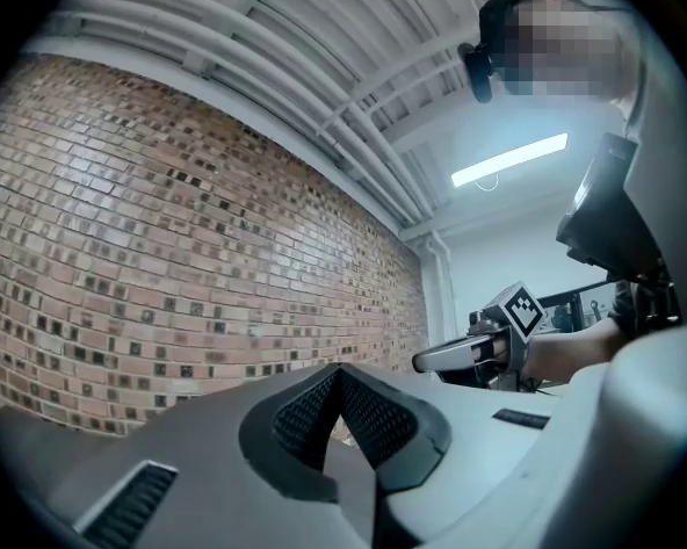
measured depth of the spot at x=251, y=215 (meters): 0.8
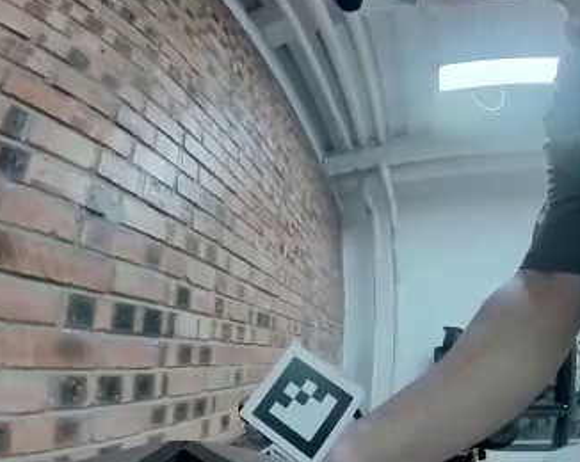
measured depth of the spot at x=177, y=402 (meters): 0.4
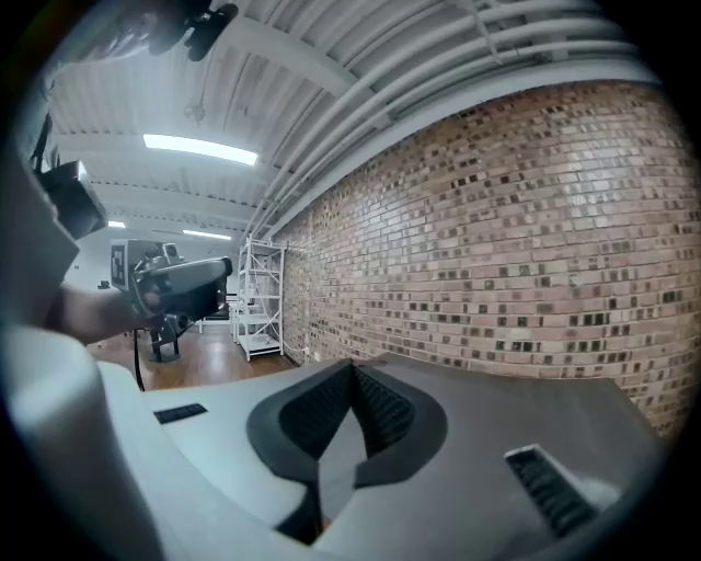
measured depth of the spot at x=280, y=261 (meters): 2.8
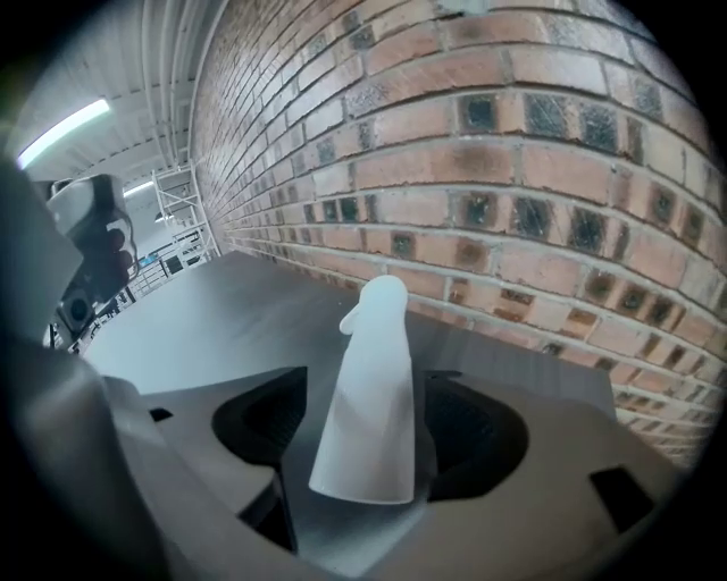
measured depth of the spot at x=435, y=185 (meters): 0.2
